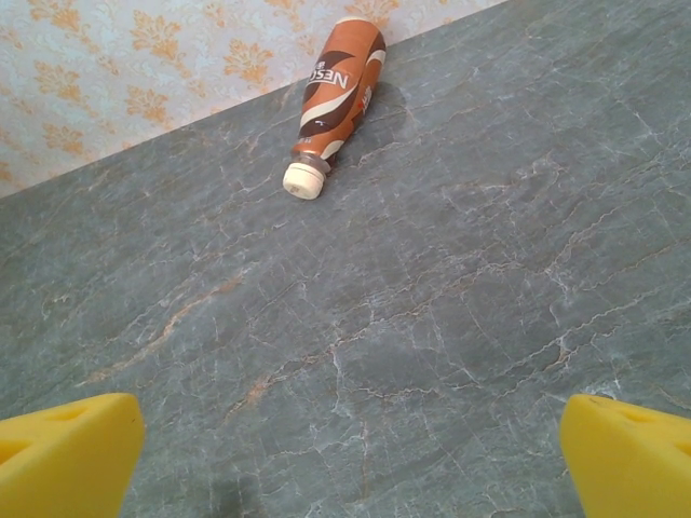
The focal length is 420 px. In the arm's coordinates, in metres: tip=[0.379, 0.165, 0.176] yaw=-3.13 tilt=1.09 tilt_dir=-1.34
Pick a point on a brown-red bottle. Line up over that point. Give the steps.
Brown-red bottle: pixel (335, 86)
Spot straight below the gripper: (475, 482)
Offset right in the image ≈ -0.056 m
Offset up in the image ≈ 0.289 m
Image right, in the arm's axes = (cos(yaw), sin(yaw)) = (cos(-3.13), sin(-3.13)) = (-1.000, -0.012)
Image up, in the arm's axes = (-sin(yaw), cos(yaw)) = (0.012, -1.000)
Move = offset right × image right + offset up × image up = -0.056 × (-1.000, -0.012) + 0.289 × (0.012, -1.000) = (0.059, -0.288) m
Goal = tip + move = (0.379, 0.165) + (0.059, -0.288) = (0.438, -0.123) m
Length of the move = √(0.059² + (-0.288)²) = 0.294 m
Lined up before the move (within 0.02 m)? 0.294 ≥ 0.02, so no
